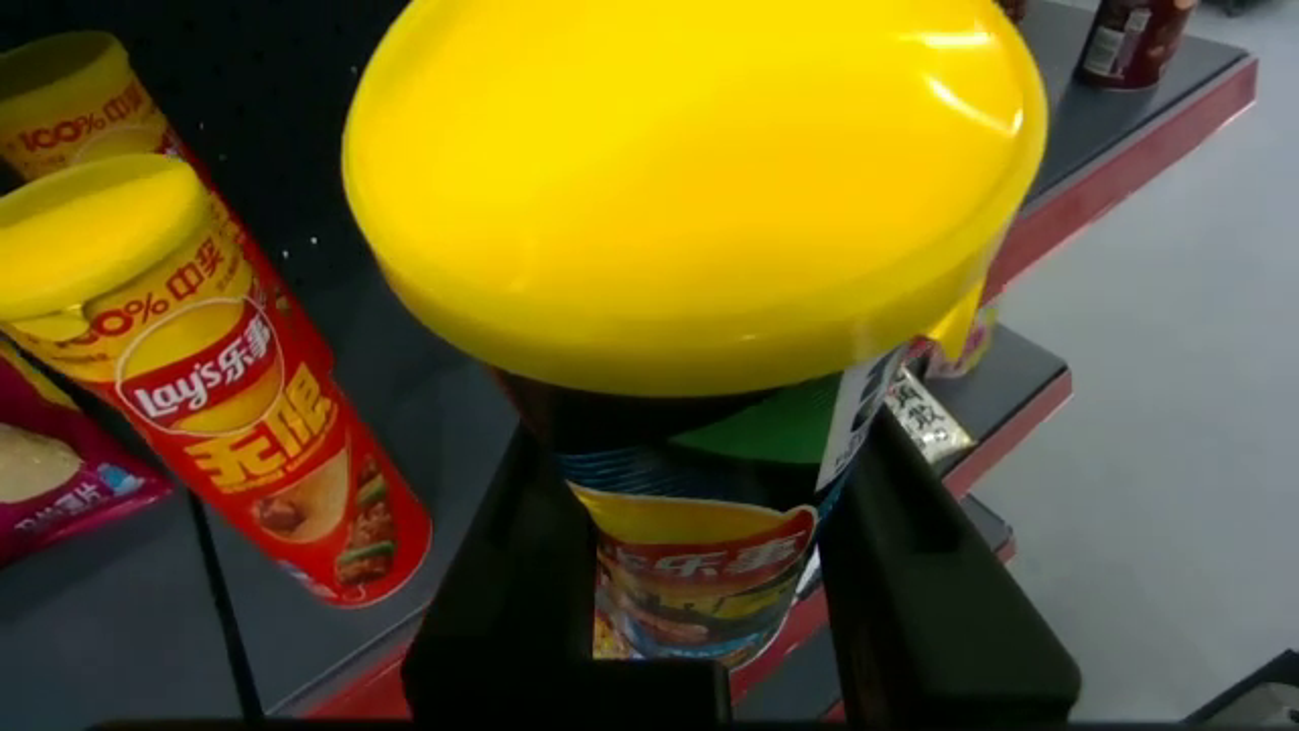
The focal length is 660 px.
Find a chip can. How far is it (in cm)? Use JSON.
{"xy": [137, 305], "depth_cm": 18.1}
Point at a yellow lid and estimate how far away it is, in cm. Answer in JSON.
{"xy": [106, 214], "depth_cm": 18.7}
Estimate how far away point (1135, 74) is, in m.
0.54
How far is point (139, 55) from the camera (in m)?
0.37
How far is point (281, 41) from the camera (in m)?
0.41
